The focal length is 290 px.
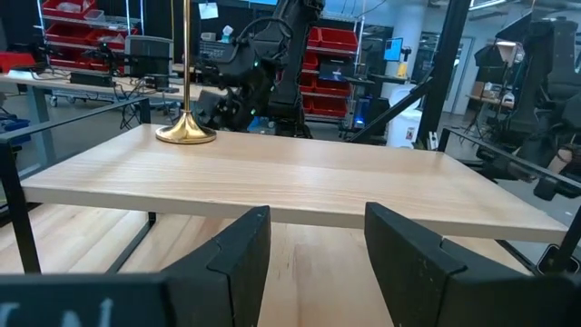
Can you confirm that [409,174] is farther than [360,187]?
Yes

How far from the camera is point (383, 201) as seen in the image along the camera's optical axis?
0.23 meters

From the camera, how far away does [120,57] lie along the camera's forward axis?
8.606 ft

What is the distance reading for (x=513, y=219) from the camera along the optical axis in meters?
0.23

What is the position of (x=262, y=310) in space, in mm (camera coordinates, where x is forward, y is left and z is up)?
(307, 32, -151)

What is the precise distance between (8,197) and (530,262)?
1.982 ft

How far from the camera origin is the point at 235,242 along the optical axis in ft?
0.24

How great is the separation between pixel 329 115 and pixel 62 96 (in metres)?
3.86

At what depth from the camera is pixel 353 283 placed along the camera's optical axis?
362 millimetres

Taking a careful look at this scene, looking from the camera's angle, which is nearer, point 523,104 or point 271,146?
point 271,146

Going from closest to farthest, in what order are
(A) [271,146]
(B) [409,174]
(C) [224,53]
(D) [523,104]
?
(B) [409,174], (A) [271,146], (C) [224,53], (D) [523,104]

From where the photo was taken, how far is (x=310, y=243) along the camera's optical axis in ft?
1.41

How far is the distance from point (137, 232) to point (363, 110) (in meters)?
3.70

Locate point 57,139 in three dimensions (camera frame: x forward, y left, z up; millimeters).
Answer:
(2950, 2388, 273)

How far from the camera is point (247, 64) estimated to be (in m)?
0.51

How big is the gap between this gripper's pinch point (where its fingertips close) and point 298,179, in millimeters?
150

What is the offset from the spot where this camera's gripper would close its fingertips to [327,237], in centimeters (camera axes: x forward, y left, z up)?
(34.0, -4.2, -9.0)

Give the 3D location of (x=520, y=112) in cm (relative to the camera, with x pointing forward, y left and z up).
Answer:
(74.5, -58.4, 13.9)

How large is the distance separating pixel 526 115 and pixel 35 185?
3.133ft

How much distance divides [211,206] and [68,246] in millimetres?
276

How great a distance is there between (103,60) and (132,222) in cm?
262.0

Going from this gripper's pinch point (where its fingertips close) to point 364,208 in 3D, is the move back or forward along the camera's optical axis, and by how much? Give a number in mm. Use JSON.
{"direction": "forward", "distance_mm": 111}

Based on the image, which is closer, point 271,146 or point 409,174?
point 409,174

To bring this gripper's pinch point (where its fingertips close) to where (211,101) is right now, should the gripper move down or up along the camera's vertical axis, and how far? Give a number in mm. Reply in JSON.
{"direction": "up", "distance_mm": 133}

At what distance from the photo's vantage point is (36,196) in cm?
19.8

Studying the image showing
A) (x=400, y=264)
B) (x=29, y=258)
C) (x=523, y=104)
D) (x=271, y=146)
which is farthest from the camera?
(x=523, y=104)

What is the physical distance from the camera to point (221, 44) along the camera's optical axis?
4.65 metres
